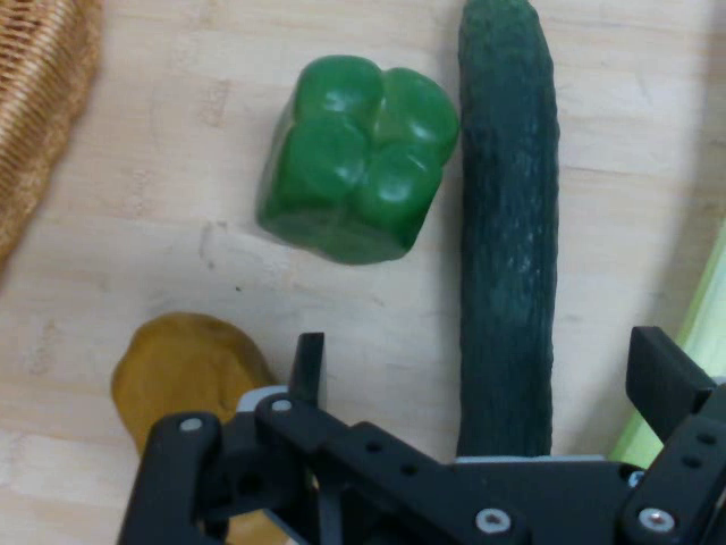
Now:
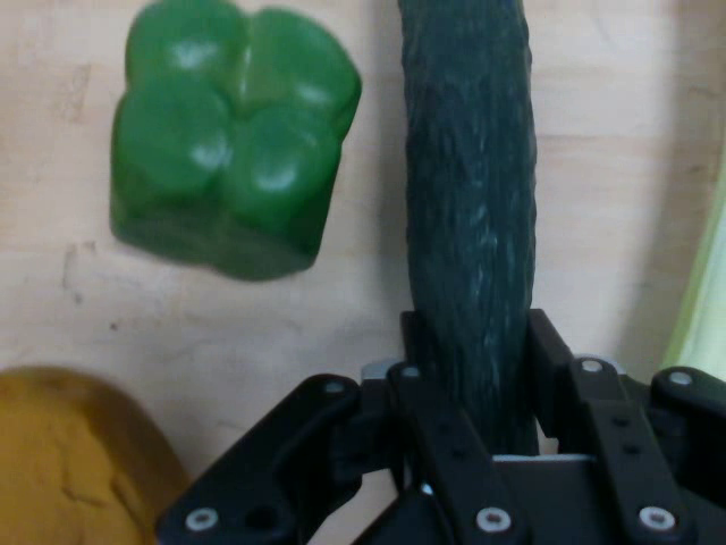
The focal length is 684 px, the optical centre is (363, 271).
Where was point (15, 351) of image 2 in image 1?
[161, 301]
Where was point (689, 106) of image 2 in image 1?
[708, 155]
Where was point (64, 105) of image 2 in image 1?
[207, 110]
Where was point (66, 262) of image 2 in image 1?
[203, 236]
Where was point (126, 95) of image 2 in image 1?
[295, 126]
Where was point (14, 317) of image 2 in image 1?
[161, 275]
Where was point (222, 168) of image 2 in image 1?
[360, 184]
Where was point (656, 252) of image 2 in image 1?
[669, 270]
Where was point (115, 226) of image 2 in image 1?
[260, 215]
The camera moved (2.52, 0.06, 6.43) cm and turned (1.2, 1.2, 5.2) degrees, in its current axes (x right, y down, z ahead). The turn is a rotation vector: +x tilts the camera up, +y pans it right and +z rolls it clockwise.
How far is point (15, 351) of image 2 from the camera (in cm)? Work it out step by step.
In image 1: (161, 301)
Lens distortion: small
Corrected for the turn = (161, 301) rotated by (-1.2, -1.2, -5.2) degrees = (149, 335)
Shift in x = 149 - 15 = 134 px
Pixels from centre = 149 - 363 = -214 px
Depth = (focal length * move right - pixels from centre * move ahead) / shift = (684 * 2.52 - (-214) * 6.43) / 134 = (1723.68 - (-1376.02)) / 134 = 3099.7 / 134 = 23.1 cm
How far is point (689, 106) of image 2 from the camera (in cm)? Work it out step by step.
In image 1: (708, 155)
Lens distortion: small
Corrected for the turn = (708, 155) rotated by (-1.2, -1.2, -5.2) degrees = (678, 141)
Shift in y = 141 - 106 = 35 px
Pixels from centre = 141 - 271 = -130 px
Depth = (focal length * move down - pixels from centre * move ahead) / shift = (684 * 0.06 - (-130) * 6.43) / 35 = (41.04 - (-835.9)) / 35 = 876.94 / 35 = 25.1 cm
